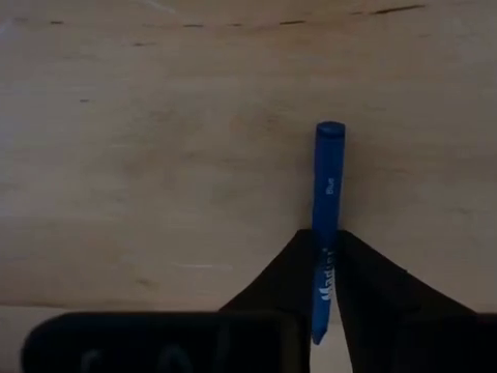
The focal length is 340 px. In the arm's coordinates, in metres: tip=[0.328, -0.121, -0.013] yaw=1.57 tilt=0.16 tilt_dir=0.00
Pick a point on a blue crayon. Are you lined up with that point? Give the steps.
Blue crayon: at (327, 177)
Spot straight below the gripper: (327, 244)
Gap right in the image ≈ -0.001 m
Gap up in the image ≈ 0.029 m
Image right, in the arm's axes = (cos(yaw), sin(yaw)) = (cos(1.57), sin(1.57)) = (0.001, 1.000)
Image up, in the arm's axes = (-sin(yaw), cos(yaw)) = (-1.000, 0.001)
Move = gap right × image right + gap up × image up = -0.001 × (0.001, 1.000) + 0.029 × (-1.000, 0.001) = (-0.029, -0.001) m
New position = tip + move = (0.328, -0.121) + (-0.029, -0.001) = (0.299, -0.122) m
Distance to move = √((-0.029)² + (-0.001)²) = 0.029 m
Lined up (within 0.02 m)? 0.029 ≥ 0.02, so no
